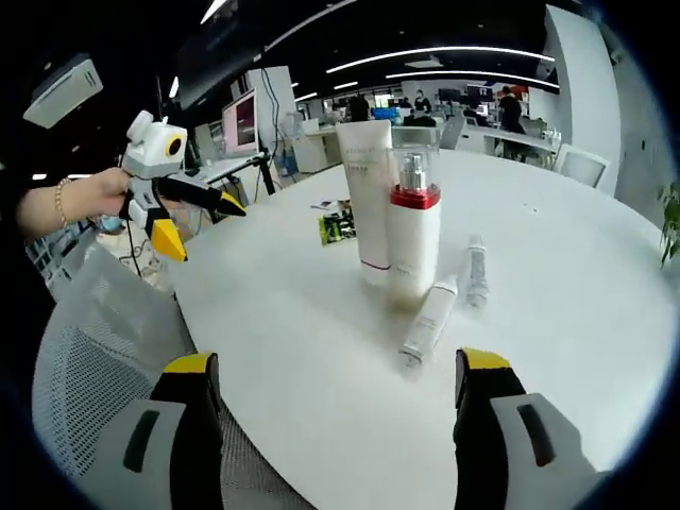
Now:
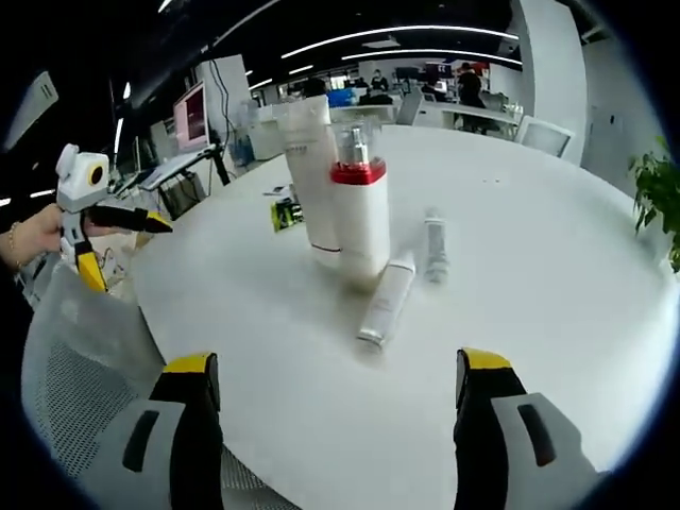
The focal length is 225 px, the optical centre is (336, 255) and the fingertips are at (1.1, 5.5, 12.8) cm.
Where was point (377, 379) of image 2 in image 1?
[415, 392]
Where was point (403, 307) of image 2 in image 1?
[444, 327]
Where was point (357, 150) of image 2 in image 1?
[416, 176]
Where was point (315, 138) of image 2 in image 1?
[375, 160]
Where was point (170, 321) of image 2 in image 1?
[209, 318]
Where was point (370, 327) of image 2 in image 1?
[412, 343]
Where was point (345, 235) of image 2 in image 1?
[396, 254]
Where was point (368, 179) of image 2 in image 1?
[424, 204]
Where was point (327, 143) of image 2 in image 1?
[388, 167]
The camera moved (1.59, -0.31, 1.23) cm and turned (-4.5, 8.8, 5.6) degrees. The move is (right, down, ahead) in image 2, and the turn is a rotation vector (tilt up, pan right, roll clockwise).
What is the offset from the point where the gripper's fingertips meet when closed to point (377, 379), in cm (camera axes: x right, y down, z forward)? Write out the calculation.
In image 1: (415, 392)
Lens distortion: too large to triangulate
Depth ≈ 16.2 cm
Right of the camera ≈ 3.3 cm
Down from the camera ≈ 10.2 cm
From the fingertips = (right, down, depth) - fingertips = (3.3, 10.2, 16.2) - (1.1, 5.5, 12.8) = (2.2, 4.7, 3.4) cm
Is that point where the fingertips would close? no
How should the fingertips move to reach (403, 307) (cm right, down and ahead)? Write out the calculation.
In image 1: (444, 327)
Lens distortion: too large to triangulate
Depth ≈ 21.1 cm
Right of the camera ≈ 6.6 cm
Down from the camera ≈ 5.1 cm
From the fingertips = (right, down, depth) - fingertips = (6.6, 5.1, 21.1) - (1.1, 5.5, 12.8) = (5.5, -0.4, 8.3) cm
Is that point where the fingertips would close? no
